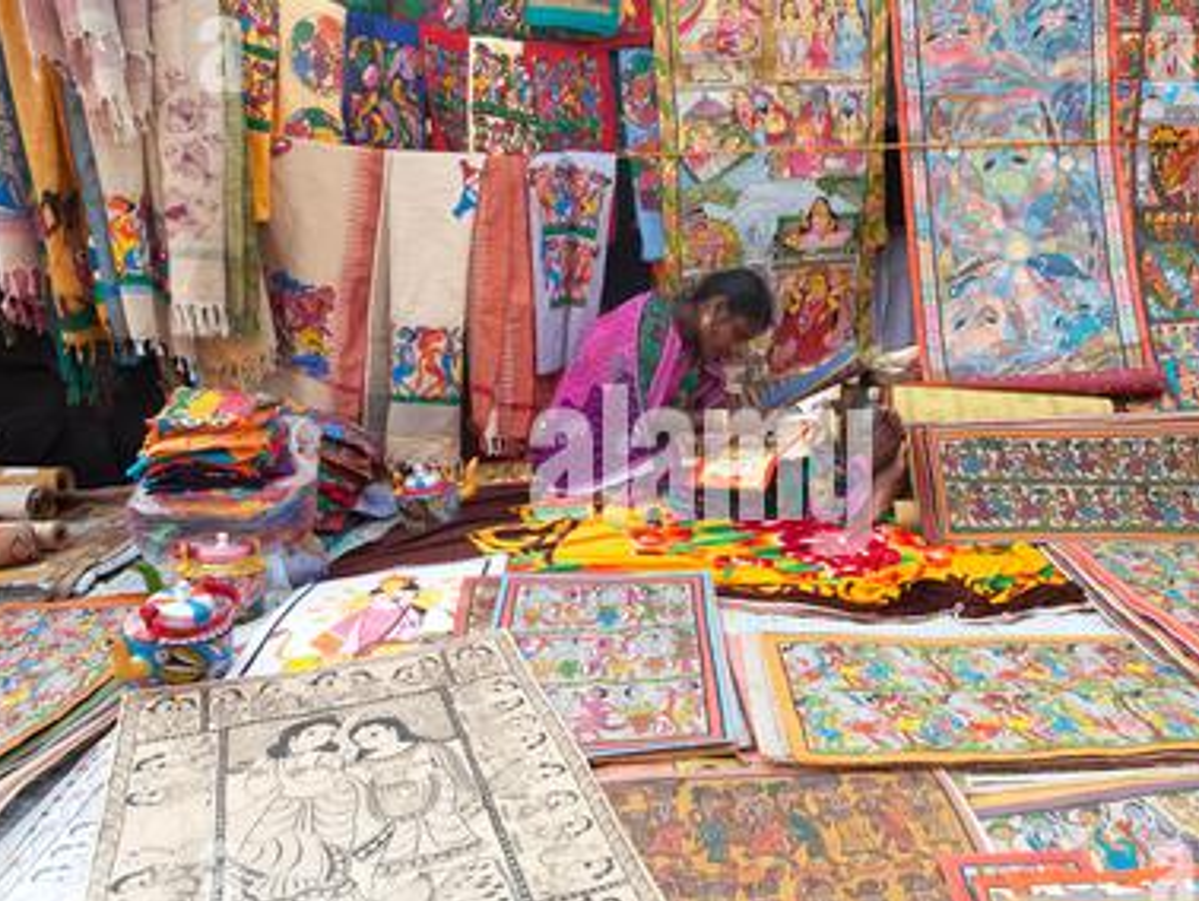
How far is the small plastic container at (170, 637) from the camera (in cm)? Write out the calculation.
Edge pixels: (121, 631), (234, 631)
True size ≈ 20.4 cm
Size in the image = 234 - 121 = 113 px
Focal length ≈ 1050 px
Depth = focal length × true size / size in the image = 1050 × 20.4 / 113 = 189.6 cm
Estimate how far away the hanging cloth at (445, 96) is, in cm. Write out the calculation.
Edge pixels: (443, 27), (449, 151)
True size ≈ 38.0 cm
Size in the image = √((449 - 443)² + (151 - 27)²) = 124 px
Depth = focal length × true size / size in the image = 1050 × 38.0 / 124 = 321.8 cm
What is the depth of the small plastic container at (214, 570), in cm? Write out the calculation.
Edge pixels: (174, 569), (266, 569)
True size ≈ 19.5 cm
Size in the image = 266 - 174 = 92 px
Depth = focal length × true size / size in the image = 1050 × 19.5 / 92 = 222.6 cm
